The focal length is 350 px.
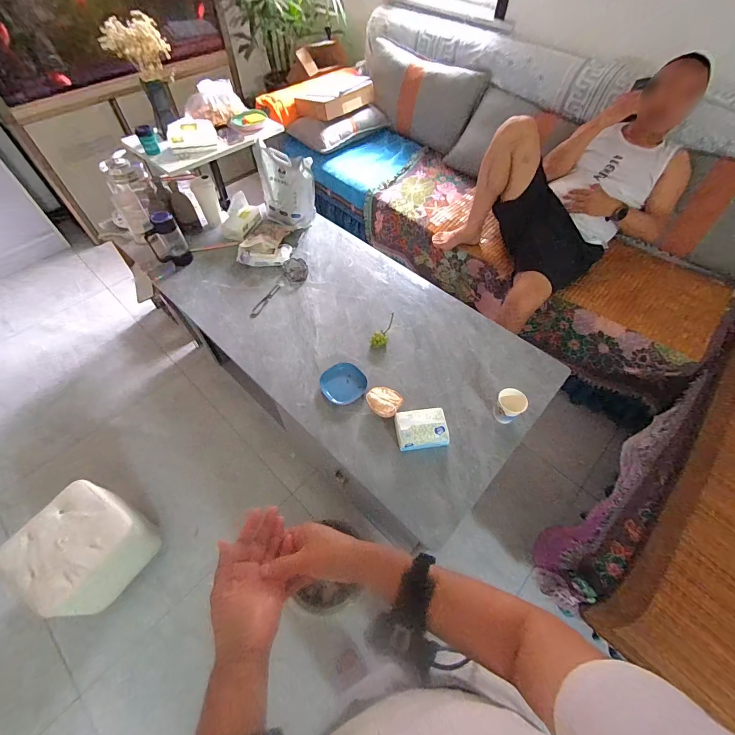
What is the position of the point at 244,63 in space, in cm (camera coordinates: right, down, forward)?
(-73.8, -182.0, 211.7)

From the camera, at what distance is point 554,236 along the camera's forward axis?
52.60 inches

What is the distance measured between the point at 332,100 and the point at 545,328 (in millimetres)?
1546

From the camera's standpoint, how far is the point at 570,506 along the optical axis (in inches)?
53.24

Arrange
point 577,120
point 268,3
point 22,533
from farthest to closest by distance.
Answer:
point 268,3
point 577,120
point 22,533

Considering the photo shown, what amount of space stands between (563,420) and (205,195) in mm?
1706

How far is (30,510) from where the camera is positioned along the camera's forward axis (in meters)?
1.282

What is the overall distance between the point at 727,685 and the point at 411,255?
1.679 meters

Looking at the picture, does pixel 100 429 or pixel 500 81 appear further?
pixel 500 81

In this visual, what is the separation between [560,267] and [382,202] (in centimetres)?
85.7

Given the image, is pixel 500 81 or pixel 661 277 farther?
pixel 500 81

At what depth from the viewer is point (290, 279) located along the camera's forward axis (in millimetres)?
1269

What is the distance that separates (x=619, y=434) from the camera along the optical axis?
139.2 cm

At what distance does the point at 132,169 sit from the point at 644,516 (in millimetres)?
2032

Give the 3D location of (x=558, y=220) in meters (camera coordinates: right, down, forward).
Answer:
(0.711, -0.548, 1.319)

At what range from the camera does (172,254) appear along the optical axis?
128.7 cm

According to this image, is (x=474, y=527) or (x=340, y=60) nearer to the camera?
(x=474, y=527)

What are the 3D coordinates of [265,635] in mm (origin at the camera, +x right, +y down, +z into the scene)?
(-110, 290, 383)

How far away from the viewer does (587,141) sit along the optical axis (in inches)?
53.27

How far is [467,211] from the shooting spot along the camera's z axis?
163.0 centimetres

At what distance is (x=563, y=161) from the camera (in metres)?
1.422

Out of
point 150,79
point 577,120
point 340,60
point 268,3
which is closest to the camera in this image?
point 150,79

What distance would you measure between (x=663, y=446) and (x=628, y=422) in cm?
36.1
